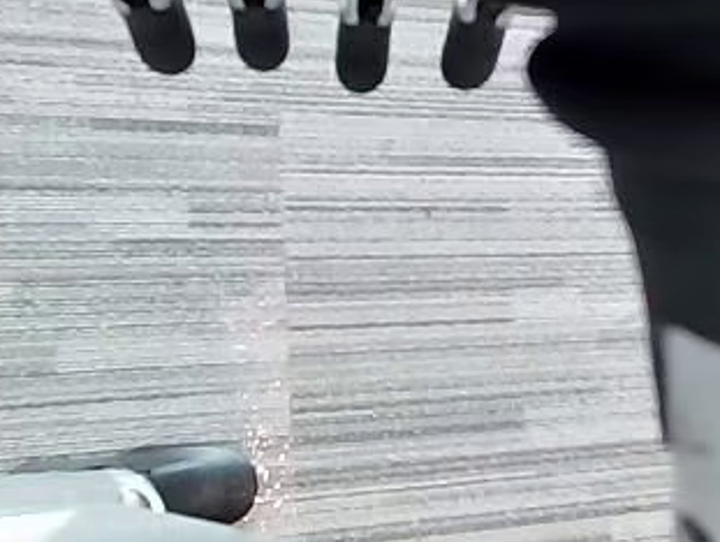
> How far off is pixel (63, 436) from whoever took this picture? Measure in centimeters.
~52 centimeters
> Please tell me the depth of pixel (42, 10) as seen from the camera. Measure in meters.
~0.55 meters
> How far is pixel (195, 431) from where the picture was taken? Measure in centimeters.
~54 centimeters
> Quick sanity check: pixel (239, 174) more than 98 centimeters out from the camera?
No
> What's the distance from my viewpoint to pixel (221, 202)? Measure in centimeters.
~57 centimeters
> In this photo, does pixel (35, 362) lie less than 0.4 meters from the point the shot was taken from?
No
